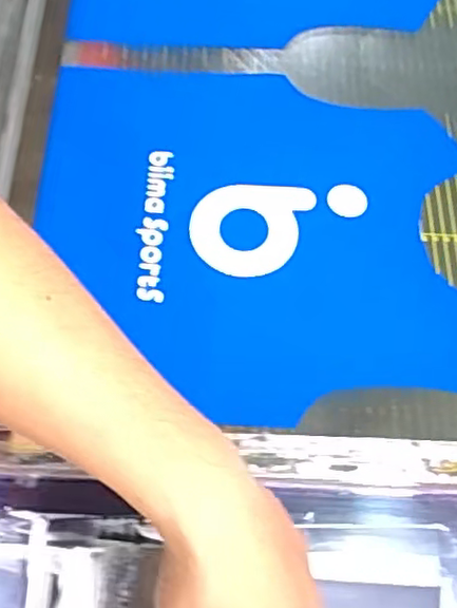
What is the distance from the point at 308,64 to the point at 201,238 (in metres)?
0.242

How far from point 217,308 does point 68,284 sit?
28.3cm

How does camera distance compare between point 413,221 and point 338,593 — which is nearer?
point 338,593

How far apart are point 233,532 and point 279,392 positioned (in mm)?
239

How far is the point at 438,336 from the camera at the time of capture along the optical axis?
1.858 ft

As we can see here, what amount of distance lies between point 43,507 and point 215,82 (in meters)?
0.433

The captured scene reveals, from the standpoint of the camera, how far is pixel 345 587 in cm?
48.0

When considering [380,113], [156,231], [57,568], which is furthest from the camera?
[380,113]

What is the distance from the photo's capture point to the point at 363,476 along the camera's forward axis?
0.491 metres

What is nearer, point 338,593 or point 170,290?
point 338,593

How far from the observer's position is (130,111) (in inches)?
26.01

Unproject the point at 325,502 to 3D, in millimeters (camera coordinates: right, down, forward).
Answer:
(70, 144, 500)

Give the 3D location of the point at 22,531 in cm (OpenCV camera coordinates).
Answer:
(-14.4, 15.9, 48.1)

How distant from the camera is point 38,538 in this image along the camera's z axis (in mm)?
480

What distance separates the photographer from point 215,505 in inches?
11.79

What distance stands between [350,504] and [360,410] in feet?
0.236

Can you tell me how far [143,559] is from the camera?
0.391m

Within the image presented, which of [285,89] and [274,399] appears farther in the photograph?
[285,89]

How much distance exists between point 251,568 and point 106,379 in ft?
0.354

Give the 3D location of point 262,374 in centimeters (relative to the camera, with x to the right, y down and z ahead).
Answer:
(2.7, 5.6, 54.5)

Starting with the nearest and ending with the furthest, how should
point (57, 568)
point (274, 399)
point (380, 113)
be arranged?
point (57, 568), point (274, 399), point (380, 113)

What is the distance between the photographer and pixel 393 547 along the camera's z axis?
0.493 meters

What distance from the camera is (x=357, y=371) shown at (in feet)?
1.799
